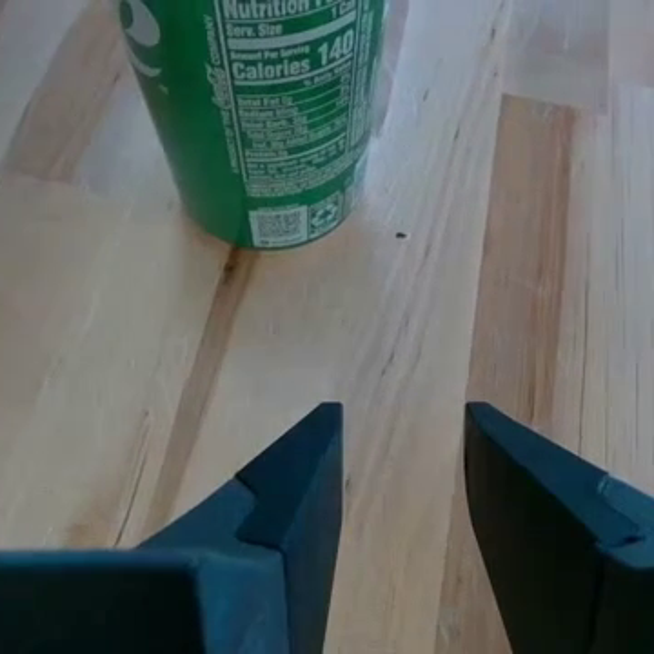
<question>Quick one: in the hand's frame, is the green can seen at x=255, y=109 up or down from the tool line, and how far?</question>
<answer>Up 5.5 cm.</answer>
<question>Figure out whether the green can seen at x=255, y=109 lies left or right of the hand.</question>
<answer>Left.</answer>
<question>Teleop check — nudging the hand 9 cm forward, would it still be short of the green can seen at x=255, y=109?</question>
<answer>No.</answer>
